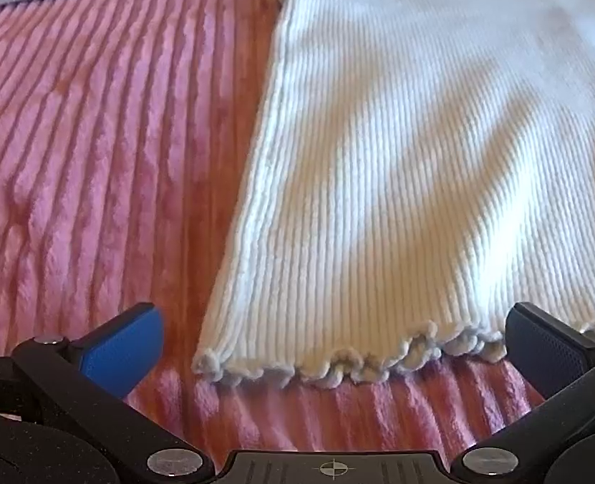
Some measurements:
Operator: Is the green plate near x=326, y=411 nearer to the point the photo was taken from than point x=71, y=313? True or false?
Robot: not in the image
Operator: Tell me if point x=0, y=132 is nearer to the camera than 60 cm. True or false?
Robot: true
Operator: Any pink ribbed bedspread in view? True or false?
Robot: true
